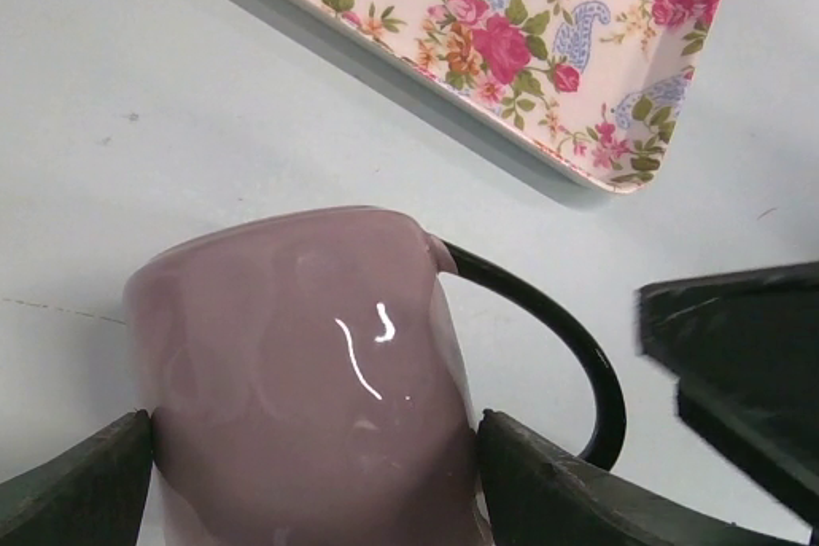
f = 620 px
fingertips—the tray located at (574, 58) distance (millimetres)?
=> 205
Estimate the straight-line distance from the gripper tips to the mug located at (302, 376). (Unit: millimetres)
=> 24
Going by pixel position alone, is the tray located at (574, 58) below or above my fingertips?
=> above
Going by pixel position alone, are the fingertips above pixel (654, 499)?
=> yes
